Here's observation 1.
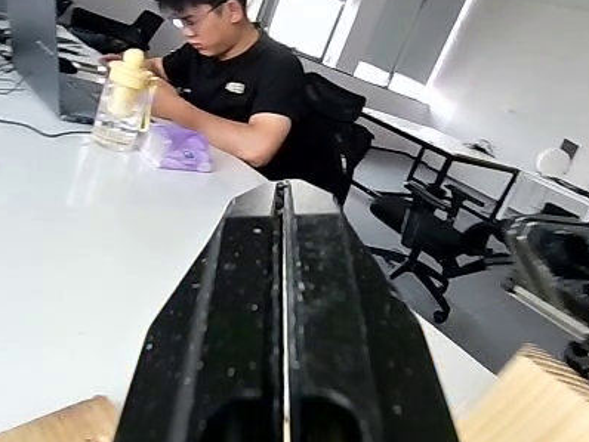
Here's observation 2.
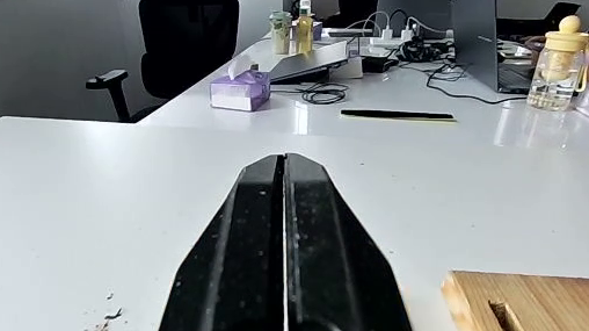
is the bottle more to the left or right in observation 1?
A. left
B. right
A
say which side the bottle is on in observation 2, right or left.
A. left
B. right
B
